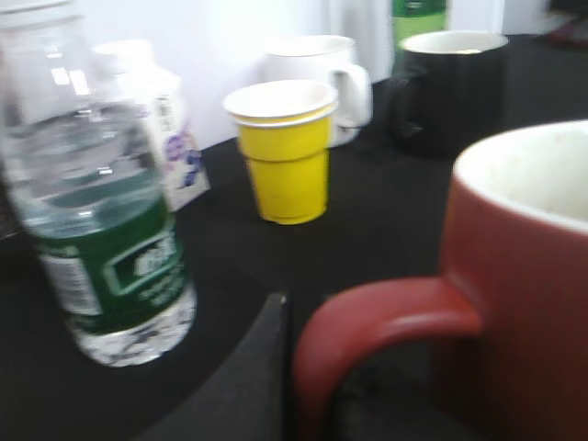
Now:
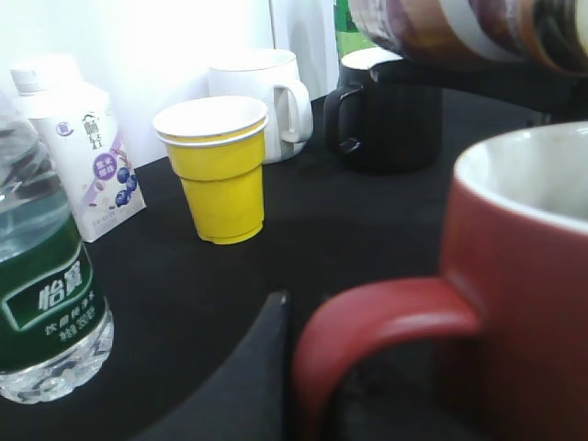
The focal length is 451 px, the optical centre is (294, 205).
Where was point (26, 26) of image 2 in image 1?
[99, 13]
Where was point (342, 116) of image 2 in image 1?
[403, 100]
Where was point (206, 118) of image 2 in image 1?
[272, 101]
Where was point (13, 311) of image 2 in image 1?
[117, 275]
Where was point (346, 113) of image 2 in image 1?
[408, 98]
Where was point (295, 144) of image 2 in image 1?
[351, 130]
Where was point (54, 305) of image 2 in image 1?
[151, 272]
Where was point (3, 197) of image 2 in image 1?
[110, 170]
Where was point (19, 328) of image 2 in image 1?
[119, 292]
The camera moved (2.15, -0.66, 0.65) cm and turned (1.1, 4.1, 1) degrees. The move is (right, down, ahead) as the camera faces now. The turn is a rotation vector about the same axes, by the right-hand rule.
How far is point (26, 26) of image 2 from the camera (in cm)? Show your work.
Same point in image 1: (99, 13)
Lens distortion: small
Without the rotation = (99, 13) rotated by (-1.1, -4.1, -1) degrees = (58, 20)
Shift in x = 58 - 26 = 32 px
Pixels from centre = 58 - 294 = -236 px
Depth = (focal length * move right - pixels from centre * move ahead) / shift = (451 * 2.15 - (-236) * 0.65) / 32 = (969.65 - (-153.4)) / 32 = 1123.05 / 32 = 35.1 cm
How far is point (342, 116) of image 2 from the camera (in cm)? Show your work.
Same point in image 1: (403, 100)
Lens distortion: small
Without the rotation = (403, 100) rotated by (-1.1, -4.1, -1) degrees = (367, 109)
Shift in x = 367 - 342 = 25 px
Pixels from centre = 367 - 294 = 73 px
Depth = (focal length * move right - pixels from centre * move ahead) / shift = (451 * 2.15 - 73 * 0.65) / 25 = (969.65 - 47.45) / 25 = 922.2 / 25 = 36.9 cm
